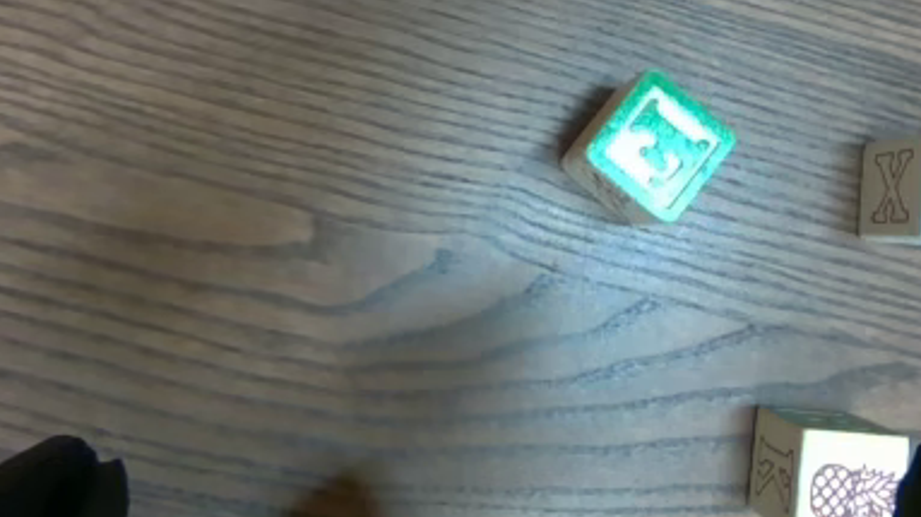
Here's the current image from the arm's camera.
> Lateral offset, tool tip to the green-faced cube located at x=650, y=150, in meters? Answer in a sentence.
My estimate is 0.043 metres right.
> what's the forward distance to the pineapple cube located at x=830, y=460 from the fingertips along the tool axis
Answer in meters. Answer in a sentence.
I'd say 0.083 metres.
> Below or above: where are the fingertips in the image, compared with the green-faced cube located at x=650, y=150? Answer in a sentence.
In the image, the fingertips are below the green-faced cube located at x=650, y=150.
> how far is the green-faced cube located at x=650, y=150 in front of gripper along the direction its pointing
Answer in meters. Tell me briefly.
Roughly 0.117 metres.
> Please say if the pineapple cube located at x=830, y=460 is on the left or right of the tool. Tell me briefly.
Right.
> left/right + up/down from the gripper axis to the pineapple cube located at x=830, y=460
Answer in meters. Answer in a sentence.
Move the gripper 0.091 metres right and 0.076 metres down.
